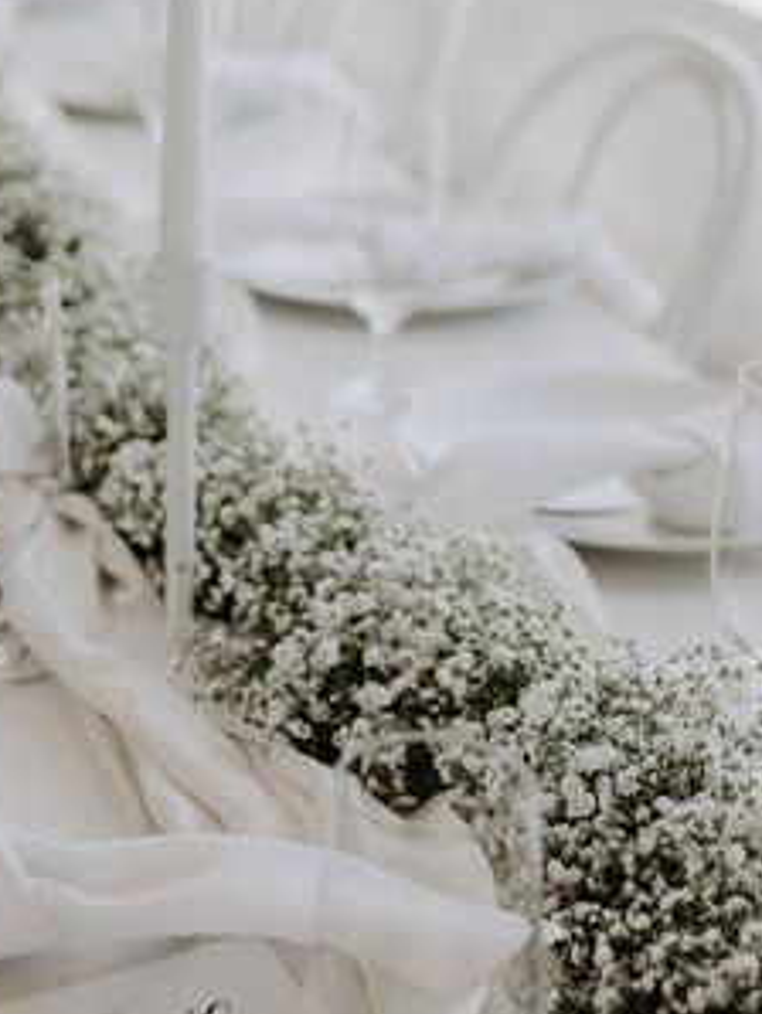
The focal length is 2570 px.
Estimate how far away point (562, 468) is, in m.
1.88
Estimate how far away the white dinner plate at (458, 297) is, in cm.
214.6
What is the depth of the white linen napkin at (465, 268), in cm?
217.6
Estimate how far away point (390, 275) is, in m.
1.91
